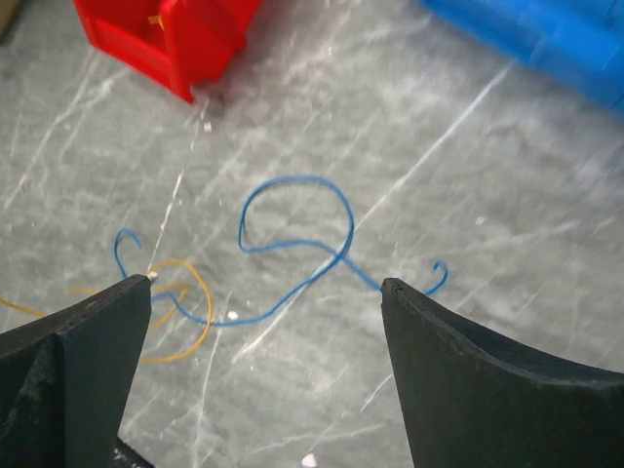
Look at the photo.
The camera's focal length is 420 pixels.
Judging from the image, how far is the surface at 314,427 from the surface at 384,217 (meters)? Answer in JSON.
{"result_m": 0.140}

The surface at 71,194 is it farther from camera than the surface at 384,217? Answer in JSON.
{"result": true}

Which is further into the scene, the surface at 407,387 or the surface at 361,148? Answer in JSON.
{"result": "surface at 361,148"}

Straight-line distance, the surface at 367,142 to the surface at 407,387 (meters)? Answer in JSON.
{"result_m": 0.183}

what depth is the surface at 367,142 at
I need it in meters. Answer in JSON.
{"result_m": 0.274}

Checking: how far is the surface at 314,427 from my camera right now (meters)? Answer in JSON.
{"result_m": 0.271}

